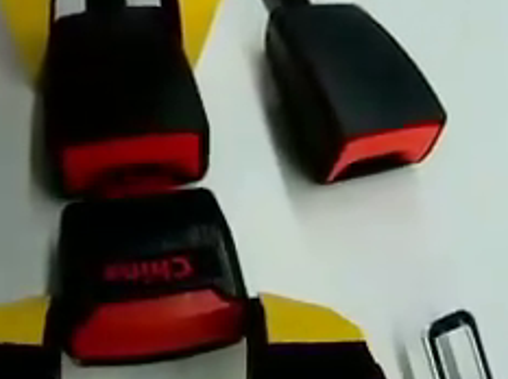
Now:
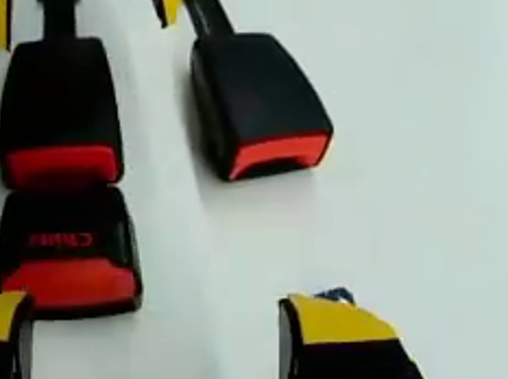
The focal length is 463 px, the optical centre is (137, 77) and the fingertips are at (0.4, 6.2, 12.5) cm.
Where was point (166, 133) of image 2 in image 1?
[240, 124]
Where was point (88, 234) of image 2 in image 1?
[183, 260]
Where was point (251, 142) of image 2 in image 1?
[358, 136]
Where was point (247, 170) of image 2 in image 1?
[347, 170]
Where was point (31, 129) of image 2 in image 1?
[86, 118]
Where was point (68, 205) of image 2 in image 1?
[147, 220]
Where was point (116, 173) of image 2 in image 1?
[199, 167]
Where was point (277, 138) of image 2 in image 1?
[387, 130]
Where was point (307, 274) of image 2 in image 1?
[420, 293]
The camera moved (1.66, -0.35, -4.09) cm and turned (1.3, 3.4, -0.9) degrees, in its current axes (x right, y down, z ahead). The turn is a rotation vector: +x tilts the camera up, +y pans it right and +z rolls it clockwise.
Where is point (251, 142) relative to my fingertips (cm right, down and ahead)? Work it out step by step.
Same point in image 1: (358, 136)
Lens distortion: too large to triangulate
Estimated depth ≈ 18.1 cm
Right of the camera ≈ 4.6 cm
Down from the camera ≈ 2.6 cm
From the fingertips = (right, down, depth) - fingertips = (4.6, 2.6, 18.1) - (0.4, 6.2, 12.5) = (4.2, -3.6, 5.6) cm
Would closing now pinch that exact spot? no
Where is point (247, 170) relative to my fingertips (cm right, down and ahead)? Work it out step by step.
Same point in image 1: (347, 170)
Lens distortion: too large to triangulate
Estimated depth ≈ 19.2 cm
Right of the camera ≈ 4.7 cm
Down from the camera ≈ 4.0 cm
From the fingertips = (right, down, depth) - fingertips = (4.7, 4.0, 19.2) - (0.4, 6.2, 12.5) = (4.3, -2.2, 6.7) cm
Would closing now pinch that exact spot? no
